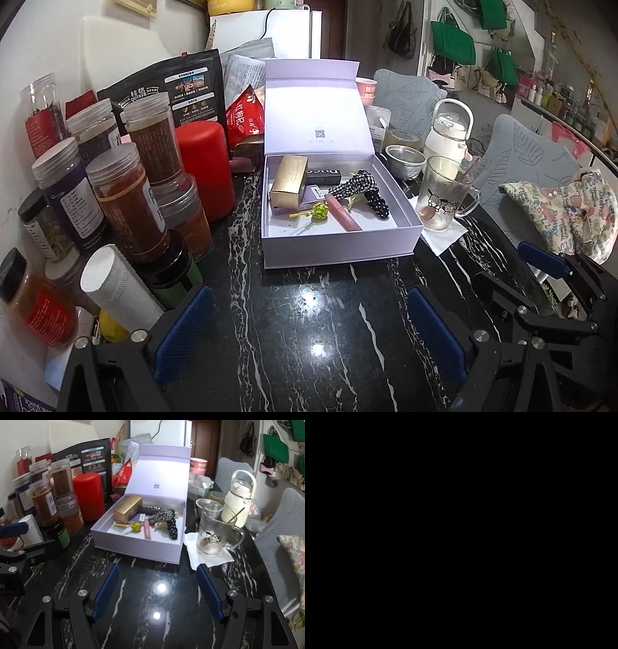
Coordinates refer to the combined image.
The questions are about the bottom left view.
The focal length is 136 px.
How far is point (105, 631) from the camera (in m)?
0.172
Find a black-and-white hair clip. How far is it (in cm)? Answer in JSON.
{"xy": [167, 521], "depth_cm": 39.0}
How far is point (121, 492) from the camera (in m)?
0.520
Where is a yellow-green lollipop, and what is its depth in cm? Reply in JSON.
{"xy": [136, 527], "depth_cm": 38.3}
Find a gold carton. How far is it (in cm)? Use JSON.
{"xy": [127, 511], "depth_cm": 38.7}
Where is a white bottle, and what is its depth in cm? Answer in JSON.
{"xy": [238, 506], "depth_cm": 36.8}
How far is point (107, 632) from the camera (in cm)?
17.1
